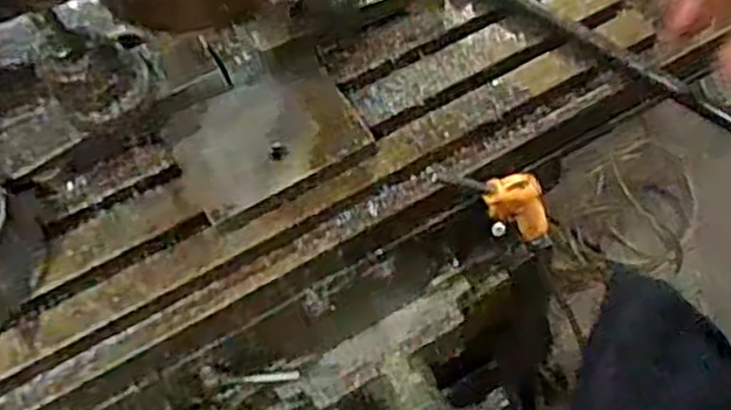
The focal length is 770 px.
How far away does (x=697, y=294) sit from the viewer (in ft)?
4.754

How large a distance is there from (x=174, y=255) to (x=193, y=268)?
19mm

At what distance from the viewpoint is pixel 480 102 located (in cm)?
60.1

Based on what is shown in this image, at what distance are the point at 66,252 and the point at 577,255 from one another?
1.053m

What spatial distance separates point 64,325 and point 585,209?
114.8cm

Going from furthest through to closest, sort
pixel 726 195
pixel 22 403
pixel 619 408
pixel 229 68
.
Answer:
1. pixel 726 195
2. pixel 619 408
3. pixel 229 68
4. pixel 22 403

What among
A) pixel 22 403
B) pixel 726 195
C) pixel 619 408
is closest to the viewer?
pixel 22 403

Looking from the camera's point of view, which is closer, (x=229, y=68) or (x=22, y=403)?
(x=22, y=403)

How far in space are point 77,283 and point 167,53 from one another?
0.179 meters

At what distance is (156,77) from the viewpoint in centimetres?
59.7

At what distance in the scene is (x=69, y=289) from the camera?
22.86 inches

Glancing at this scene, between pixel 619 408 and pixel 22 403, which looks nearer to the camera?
pixel 22 403

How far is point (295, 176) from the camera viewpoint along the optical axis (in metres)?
0.573

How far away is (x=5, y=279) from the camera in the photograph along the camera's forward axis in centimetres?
57.7

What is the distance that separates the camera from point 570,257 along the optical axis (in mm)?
1446

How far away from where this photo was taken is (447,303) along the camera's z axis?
0.709 m

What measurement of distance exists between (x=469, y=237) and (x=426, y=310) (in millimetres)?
77

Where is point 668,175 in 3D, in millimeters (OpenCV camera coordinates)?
(603, -59, 1471)

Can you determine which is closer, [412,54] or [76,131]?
[76,131]

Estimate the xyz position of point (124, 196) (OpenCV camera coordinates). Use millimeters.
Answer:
(-176, -7, 617)

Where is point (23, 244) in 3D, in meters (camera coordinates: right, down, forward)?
(-0.234, 0.027, 0.592)

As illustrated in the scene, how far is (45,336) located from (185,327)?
0.092 m

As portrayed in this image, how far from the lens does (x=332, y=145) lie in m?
0.580
